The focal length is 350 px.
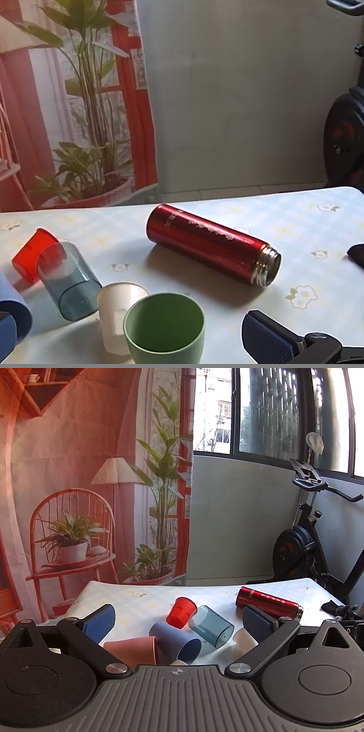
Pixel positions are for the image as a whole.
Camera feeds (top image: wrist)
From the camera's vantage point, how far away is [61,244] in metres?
0.45

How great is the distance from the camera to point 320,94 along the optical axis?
1.47m

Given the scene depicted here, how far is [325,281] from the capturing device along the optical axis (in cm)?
43.8

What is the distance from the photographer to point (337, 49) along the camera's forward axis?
138.2 cm

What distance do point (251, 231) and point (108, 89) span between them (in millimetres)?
748

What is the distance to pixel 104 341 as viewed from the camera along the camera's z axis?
1.108 ft

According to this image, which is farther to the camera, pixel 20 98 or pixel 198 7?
pixel 198 7

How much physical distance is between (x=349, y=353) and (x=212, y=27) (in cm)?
143.6

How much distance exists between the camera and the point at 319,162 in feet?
5.30

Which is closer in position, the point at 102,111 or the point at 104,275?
the point at 104,275

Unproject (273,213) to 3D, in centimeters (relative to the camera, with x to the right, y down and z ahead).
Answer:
(16.3, 5.2, 59.8)

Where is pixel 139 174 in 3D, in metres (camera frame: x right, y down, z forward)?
(-0.157, -0.029, 1.270)

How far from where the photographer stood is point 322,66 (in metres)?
1.42

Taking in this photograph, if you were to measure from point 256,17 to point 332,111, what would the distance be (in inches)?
19.59

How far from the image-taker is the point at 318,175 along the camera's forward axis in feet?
5.39

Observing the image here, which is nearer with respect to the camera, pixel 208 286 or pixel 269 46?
pixel 208 286

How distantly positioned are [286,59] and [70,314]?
137.5 cm
